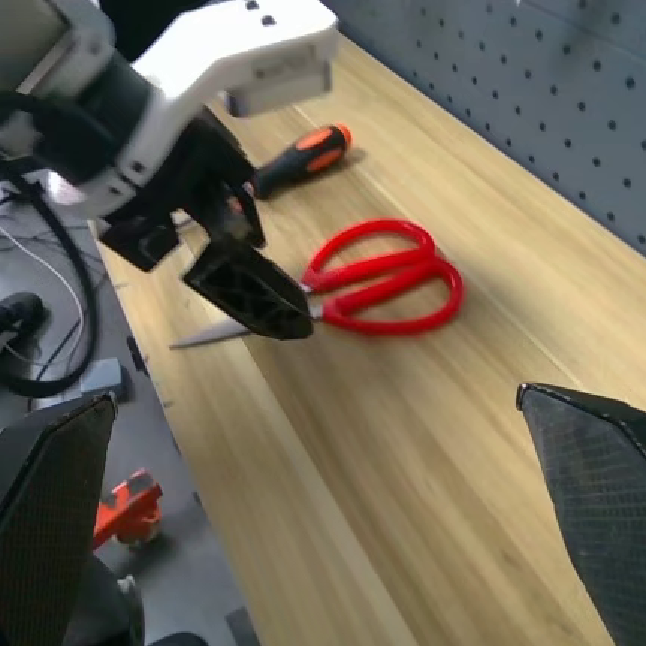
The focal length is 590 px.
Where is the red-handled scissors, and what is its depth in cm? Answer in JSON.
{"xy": [383, 292], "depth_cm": 33.5}
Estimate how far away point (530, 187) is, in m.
0.395
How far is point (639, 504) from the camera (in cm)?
7.2
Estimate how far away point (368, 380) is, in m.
0.305
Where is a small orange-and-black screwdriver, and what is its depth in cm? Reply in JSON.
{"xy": [296, 160], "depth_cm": 40.3}
